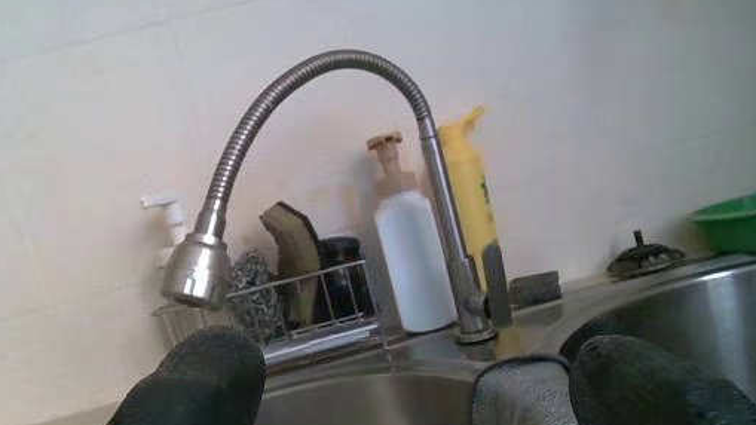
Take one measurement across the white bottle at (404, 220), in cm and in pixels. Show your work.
Real size: about 19.1 cm
Endpoints: (382, 135), (432, 329)
Size in pixels = sqrt((432 - 382)^2 + (329 - 135)^2) = 200 px
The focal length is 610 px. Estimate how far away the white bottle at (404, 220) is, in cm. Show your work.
Distance from the camera = focal length * real size / size in pixels = 610 * 19.1 / 200 = 58.3 cm
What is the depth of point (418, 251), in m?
0.575
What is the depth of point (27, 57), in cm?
58.0
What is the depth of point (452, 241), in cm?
53.0
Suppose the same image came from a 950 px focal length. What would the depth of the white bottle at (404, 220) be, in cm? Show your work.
Distance from the camera = focal length * real size / size in pixels = 950 * 19.1 / 200 = 90.7 cm
